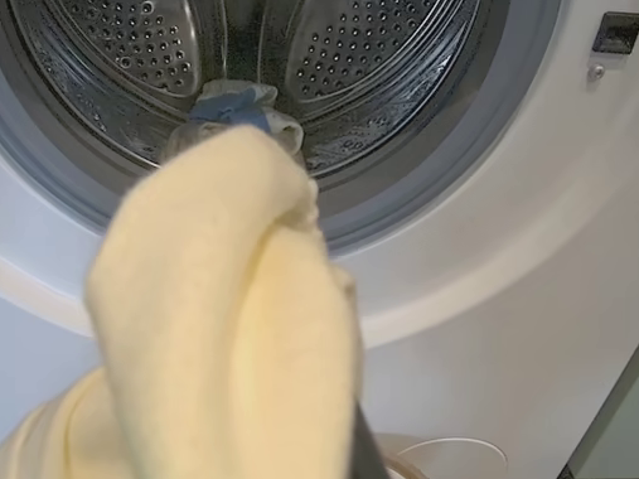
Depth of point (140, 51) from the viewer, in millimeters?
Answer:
I'd say 404 mm.
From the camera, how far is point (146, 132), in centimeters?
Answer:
Around 44.3 cm.
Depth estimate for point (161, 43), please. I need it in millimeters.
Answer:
About 403 mm from the camera.
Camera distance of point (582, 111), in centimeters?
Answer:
It's roughly 36.7 cm from the lens.
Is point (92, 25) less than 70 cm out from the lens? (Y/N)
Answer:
Y
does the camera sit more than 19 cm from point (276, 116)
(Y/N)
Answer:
Y
